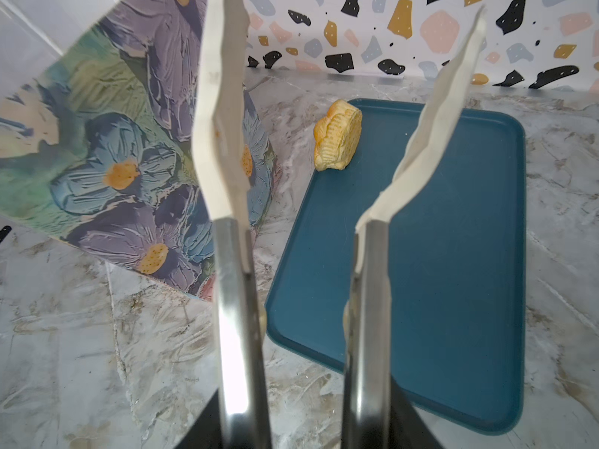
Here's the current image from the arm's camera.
Q: I'd like the distance from the camera to the ridged fake bread roll at pixel <337, 137>. Answer in meters.
A: 0.316 m
Q: In three-dimensional space, how far apart are the dark-blue tray at pixel <460, 271> and the ridged fake bread roll at pixel <337, 137> in meters?
A: 0.209 m
Q: Could you work out the distance between the surface at <502, 24> and the surface at <476, 216> in meters?
A: 0.280 m
Q: Is the dark-blue tray at pixel <460, 271> less than 0.5 m out from the lens? True or false?
A: True
Q: If I'm looking through this camera, how far away is the surface at <502, 24> in meters?
A: 0.357 m
Q: How much greater is the camera distance to the surface at <61, 302> than to the surface at <320, 269> in meters?
A: 0.065 m
